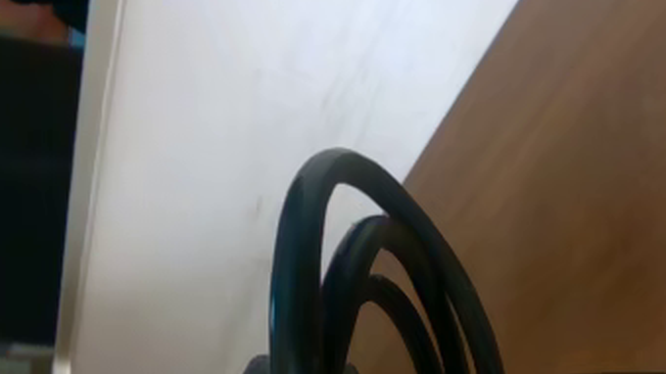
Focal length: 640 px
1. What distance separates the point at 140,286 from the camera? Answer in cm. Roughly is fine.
Its depth is about 88 centimeters.
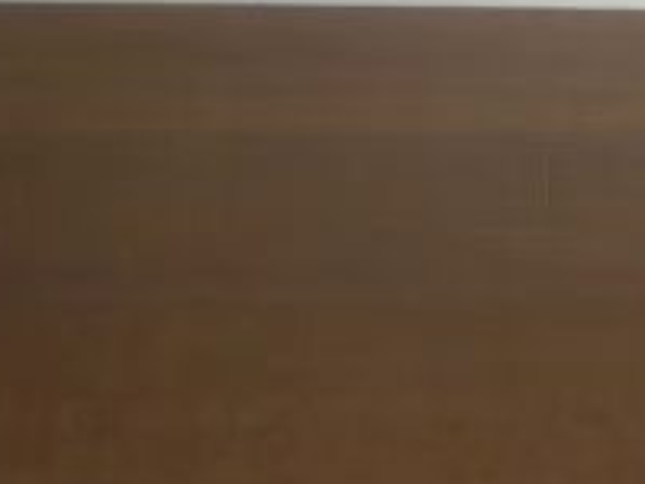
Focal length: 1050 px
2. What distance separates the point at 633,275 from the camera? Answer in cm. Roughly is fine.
Its depth is about 40 centimeters.
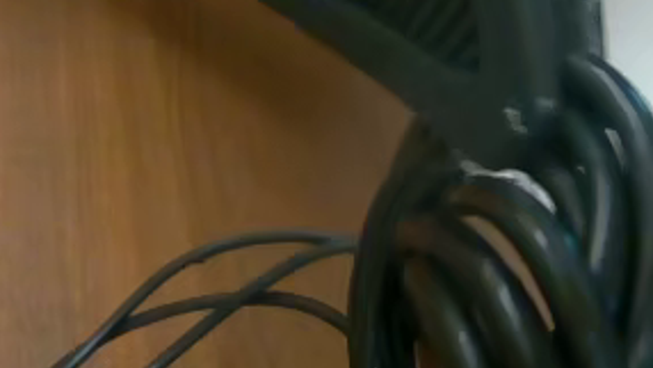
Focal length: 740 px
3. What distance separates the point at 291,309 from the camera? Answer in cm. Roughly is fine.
Its depth is about 64 centimeters.
